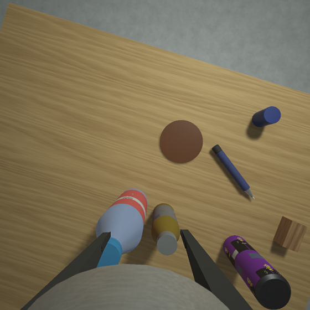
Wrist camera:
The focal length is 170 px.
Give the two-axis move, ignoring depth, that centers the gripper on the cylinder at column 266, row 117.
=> Right: 9.1 in and up: 5.7 in
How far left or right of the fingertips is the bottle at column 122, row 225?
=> Left: 1.3 in
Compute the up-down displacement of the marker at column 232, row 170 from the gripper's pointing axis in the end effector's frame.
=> Up: 1.5 in
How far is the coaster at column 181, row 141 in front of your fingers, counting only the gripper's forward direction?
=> 9.0 in
